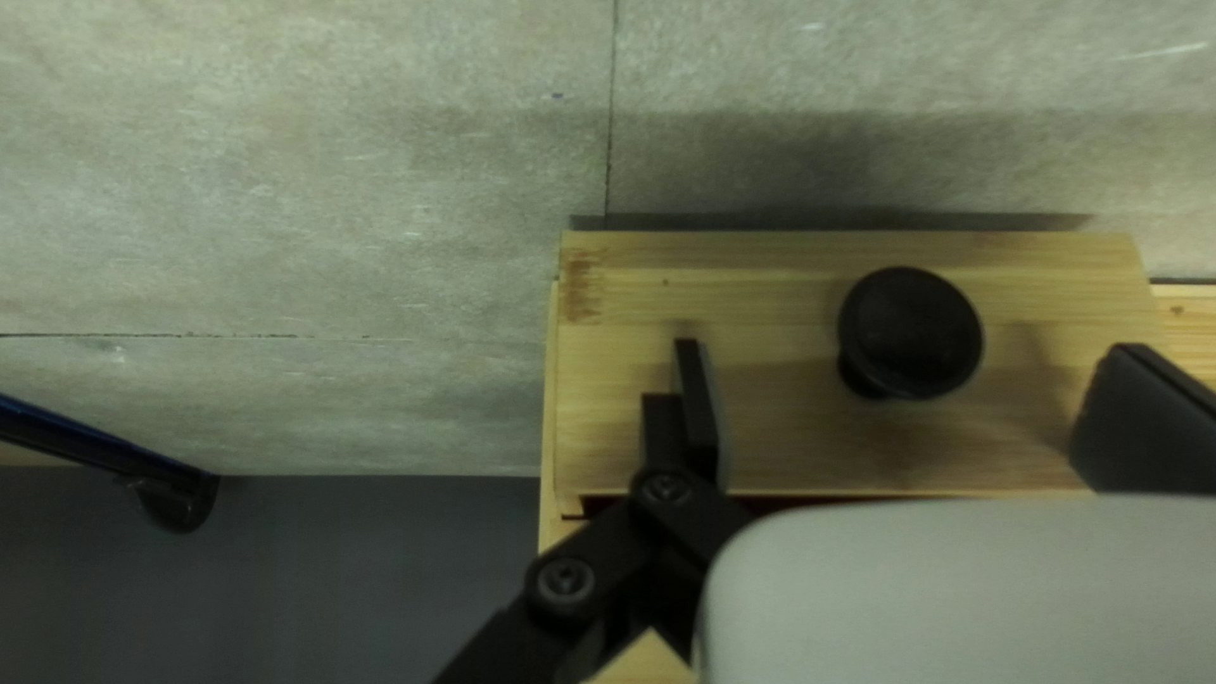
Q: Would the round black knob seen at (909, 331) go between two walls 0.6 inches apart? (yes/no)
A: no
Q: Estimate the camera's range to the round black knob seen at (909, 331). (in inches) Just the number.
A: 6.3
